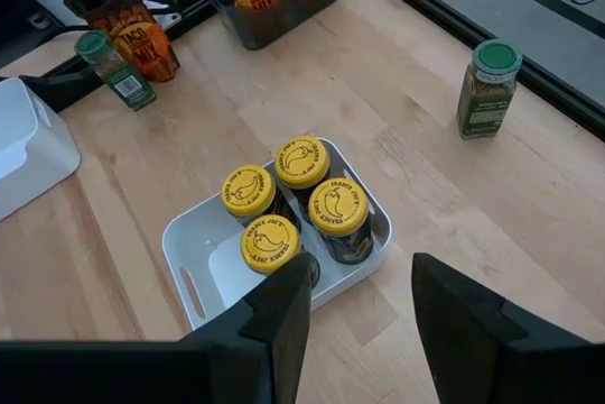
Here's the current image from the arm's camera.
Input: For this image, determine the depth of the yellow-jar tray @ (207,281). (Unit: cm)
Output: about 39.6cm
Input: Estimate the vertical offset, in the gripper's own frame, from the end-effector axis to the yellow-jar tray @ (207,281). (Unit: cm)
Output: down: 16.1cm
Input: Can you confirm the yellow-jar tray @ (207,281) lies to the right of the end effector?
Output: no
